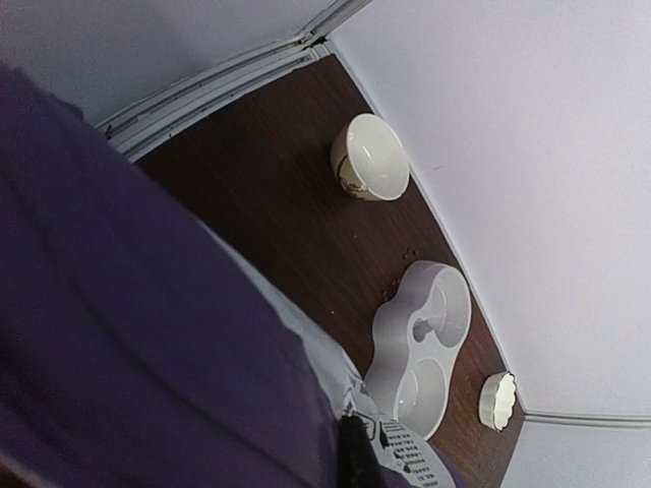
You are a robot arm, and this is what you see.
the surface at 367,85 observed depth:
53.5 centimeters
the surface at 367,85–the surface at 250,17 distance:
27.0 centimeters
range to the surface at 220,75:
36.8 centimeters
viewer distance to the surface at 185,144:
32.0 centimeters
